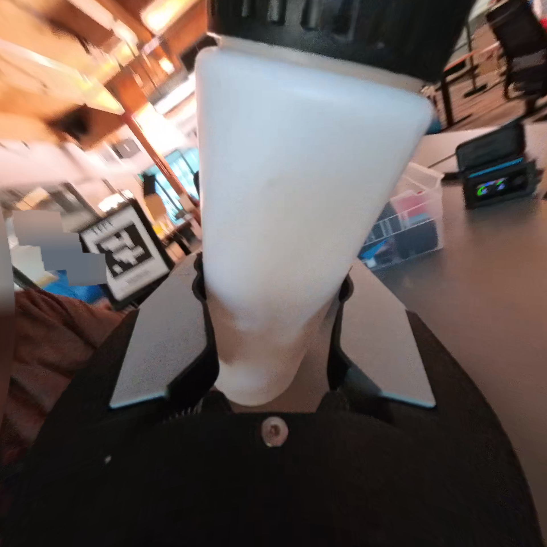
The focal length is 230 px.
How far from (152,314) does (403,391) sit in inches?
3.34

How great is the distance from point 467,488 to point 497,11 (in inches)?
113.82

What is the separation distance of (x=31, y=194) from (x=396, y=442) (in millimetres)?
5466

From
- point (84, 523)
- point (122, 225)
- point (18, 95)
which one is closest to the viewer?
point (84, 523)

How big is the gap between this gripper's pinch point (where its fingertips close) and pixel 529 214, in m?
0.361

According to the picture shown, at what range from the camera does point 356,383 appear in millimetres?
66

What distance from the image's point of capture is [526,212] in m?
0.299

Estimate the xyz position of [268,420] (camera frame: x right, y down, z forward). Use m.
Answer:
(-0.001, 0.033, 0.052)

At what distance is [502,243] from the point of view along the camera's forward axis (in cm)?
27.9

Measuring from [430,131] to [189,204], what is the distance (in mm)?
4409

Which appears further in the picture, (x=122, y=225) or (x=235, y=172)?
(x=122, y=225)

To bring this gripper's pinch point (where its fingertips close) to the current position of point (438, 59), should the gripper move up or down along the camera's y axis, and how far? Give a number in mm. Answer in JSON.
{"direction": "up", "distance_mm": 34}

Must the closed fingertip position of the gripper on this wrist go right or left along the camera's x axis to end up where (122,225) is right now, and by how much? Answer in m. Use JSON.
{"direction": "left", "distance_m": 0.515}

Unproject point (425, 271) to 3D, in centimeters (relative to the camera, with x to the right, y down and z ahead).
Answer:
(20.1, -0.2, 30.3)

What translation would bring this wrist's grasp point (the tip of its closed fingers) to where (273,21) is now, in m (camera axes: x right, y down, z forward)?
(0.001, -0.038, -0.105)

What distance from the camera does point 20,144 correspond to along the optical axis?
366.4 centimetres

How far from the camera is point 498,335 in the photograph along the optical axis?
20.0 cm

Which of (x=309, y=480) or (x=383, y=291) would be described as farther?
(x=383, y=291)

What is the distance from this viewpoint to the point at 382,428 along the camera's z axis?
5.1cm

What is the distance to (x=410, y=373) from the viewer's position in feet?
0.217

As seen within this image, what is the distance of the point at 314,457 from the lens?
4.6 cm

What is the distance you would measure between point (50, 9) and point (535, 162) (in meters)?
4.524

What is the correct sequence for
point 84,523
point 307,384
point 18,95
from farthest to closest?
point 18,95 → point 307,384 → point 84,523

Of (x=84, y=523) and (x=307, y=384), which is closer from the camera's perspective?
(x=84, y=523)

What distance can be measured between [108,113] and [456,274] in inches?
243.36

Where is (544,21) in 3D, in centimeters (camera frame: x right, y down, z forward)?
(197.1, -183.2, 166.8)

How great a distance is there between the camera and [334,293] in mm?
105
